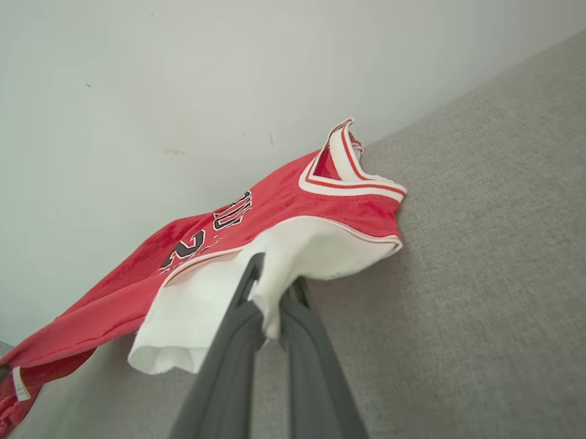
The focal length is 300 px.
[INFO] farther of the surface at 580,216 and the surface at 496,146: surface at 496,146
[INFO] deeper object, the surface at 489,141 vs the surface at 260,101: surface at 260,101
[INFO] line length the surface at 580,216 to the surface at 496,146 (m): 0.075
[INFO] the surface at 578,138 distance from lens (m): 0.181
